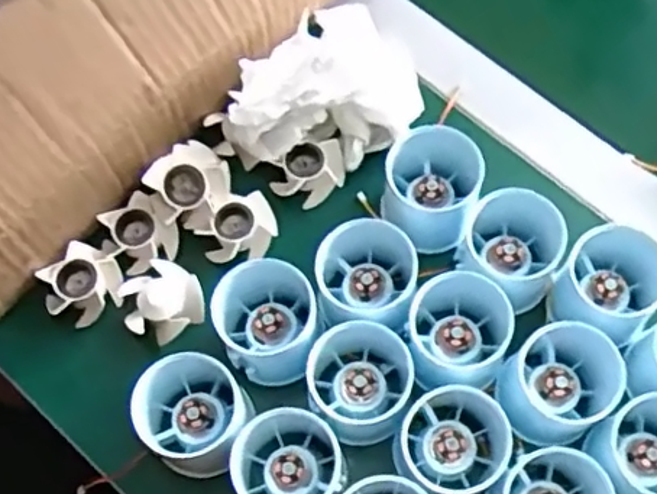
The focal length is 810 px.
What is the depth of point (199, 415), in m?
0.39
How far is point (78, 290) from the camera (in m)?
0.44
